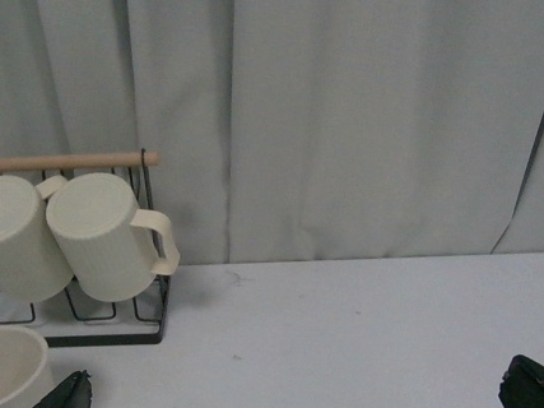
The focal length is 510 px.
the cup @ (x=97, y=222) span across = 8.5 cm
